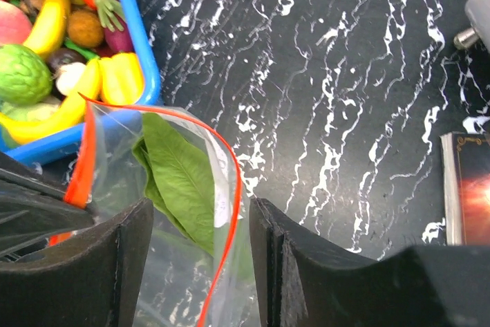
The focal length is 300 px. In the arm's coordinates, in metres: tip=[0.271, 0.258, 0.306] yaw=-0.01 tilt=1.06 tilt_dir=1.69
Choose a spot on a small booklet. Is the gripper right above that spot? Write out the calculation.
Small booklet: at (475, 153)
Going straight down, the gripper lands at: (248, 213)
Error right in the image ≈ 0.290 m
Error up in the image ≈ 0.072 m
Image right, in the arm's axes = (cos(yaw), sin(yaw)) = (cos(-0.01), sin(-0.01)) = (1.000, -0.010)
Image up, in the arm's axes = (-sin(yaw), cos(yaw)) = (0.010, 1.000)
Move = error right * image right + error up * image up = 0.290 * (1.000, -0.010) + 0.072 * (0.010, 1.000) = (0.291, 0.069) m
New position = tip + move = (0.271, 0.258) + (0.291, 0.069) = (0.562, 0.327) m
Distance to move = sqrt(0.291^2 + 0.069^2) = 0.299 m
Lined up (within 0.02 m)? 0.299 >= 0.02, so no
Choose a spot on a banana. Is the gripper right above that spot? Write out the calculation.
Banana: at (44, 41)
Going straight down, the gripper lands at: (248, 213)
Error right in the image ≈ -0.269 m
Error up in the image ≈ 0.236 m
Image right, in the arm's axes = (cos(yaw), sin(yaw)) = (cos(-0.01), sin(-0.01)) = (1.000, -0.010)
Image up, in the arm's axes = (-sin(yaw), cos(yaw)) = (0.010, 1.000)
Move = error right * image right + error up * image up = -0.269 * (1.000, -0.010) + 0.236 * (0.010, 1.000) = (-0.267, 0.239) m
New position = tip + move = (0.271, 0.258) + (-0.267, 0.239) = (0.004, 0.497) m
Distance to move = sqrt((-0.267)^2 + 0.239^2) = 0.358 m
Lined up (within 0.02 m)? 0.358 >= 0.02, so no
